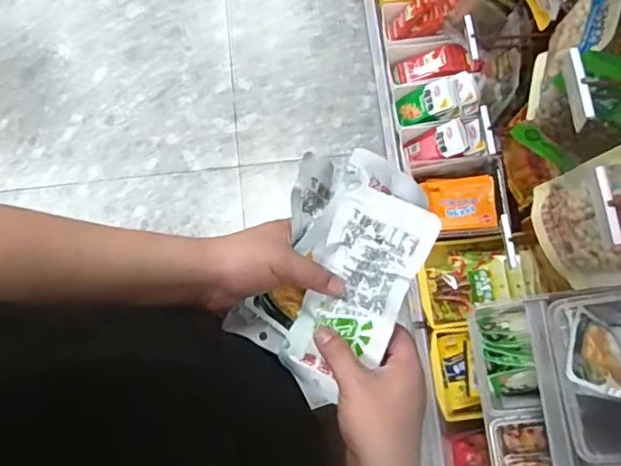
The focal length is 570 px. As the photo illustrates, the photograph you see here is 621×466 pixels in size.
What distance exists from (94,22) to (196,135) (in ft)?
1.470

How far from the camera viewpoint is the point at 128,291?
0.438 meters

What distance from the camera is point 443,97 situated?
1228 mm

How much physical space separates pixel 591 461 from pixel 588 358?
3.95 inches

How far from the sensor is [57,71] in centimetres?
154.5

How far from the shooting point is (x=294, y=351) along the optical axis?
500mm

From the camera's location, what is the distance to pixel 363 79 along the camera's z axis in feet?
5.022

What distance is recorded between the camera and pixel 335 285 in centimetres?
47.0

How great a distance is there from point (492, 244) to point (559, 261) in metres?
0.399

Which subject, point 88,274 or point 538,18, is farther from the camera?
point 538,18

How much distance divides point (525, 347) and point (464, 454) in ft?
0.979

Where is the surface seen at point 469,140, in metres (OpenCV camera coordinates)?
(0.341, -0.198, 1.223)

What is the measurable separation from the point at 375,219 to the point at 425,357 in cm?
79.6

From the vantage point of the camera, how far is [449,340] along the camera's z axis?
3.885 feet

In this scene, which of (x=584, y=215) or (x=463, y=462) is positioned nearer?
(x=584, y=215)

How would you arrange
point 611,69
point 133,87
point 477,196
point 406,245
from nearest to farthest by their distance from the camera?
point 406,245 < point 611,69 < point 477,196 < point 133,87

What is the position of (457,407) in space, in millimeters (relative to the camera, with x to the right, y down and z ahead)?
(293, 349, 1159)

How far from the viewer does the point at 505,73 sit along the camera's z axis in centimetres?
107.5

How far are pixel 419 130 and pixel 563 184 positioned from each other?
0.502 metres

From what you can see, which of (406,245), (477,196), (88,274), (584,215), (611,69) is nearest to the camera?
(88,274)

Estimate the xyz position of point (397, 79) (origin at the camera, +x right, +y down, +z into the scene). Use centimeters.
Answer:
(19.8, -34.8, 129.3)

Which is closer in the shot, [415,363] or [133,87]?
[415,363]

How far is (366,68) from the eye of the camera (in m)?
1.545
